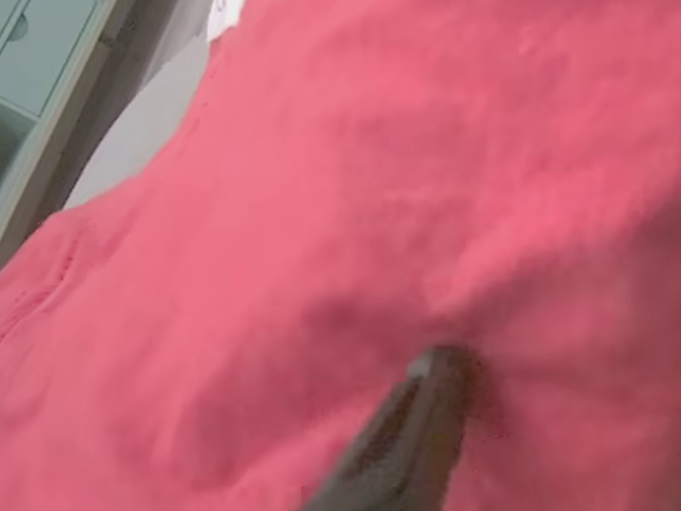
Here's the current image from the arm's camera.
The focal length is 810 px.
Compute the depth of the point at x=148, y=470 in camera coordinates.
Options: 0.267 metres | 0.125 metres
0.125 metres
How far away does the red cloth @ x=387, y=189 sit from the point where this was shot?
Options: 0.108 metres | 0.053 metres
0.108 metres
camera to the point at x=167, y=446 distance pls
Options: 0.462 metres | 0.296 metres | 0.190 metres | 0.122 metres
0.122 metres
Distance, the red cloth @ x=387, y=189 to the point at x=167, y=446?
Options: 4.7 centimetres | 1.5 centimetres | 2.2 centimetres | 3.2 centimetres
4.7 centimetres
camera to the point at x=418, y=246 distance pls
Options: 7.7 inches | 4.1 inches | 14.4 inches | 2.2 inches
4.1 inches
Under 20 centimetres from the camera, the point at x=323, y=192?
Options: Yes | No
Yes
